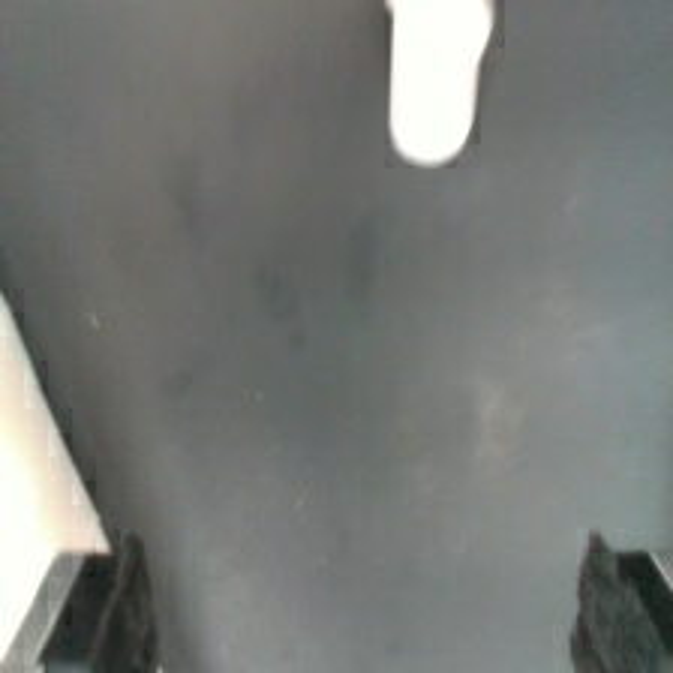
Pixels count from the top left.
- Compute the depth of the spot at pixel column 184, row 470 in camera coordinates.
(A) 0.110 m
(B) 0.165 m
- (B)
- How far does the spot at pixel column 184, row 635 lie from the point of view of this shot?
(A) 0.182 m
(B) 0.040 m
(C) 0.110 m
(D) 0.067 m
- (A)
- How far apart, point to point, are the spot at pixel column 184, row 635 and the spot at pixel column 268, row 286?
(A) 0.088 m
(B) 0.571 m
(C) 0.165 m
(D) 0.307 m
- (A)
